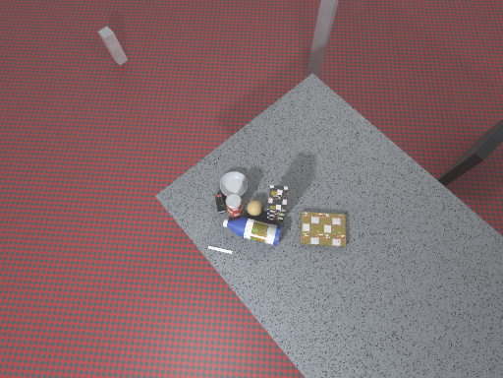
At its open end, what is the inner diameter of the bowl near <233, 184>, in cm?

About 10.1 cm

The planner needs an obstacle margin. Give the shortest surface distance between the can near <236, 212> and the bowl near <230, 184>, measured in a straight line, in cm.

About 1.8 cm

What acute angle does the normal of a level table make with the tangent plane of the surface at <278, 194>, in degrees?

About 90 deg

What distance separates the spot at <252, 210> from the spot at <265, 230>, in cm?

About 9.1 cm

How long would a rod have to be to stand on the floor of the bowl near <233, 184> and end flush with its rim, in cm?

About 2.3 cm

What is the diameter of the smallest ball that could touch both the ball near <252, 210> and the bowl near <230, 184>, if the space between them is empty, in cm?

About 4.0 cm

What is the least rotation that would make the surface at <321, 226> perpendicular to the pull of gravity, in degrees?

About 0 deg

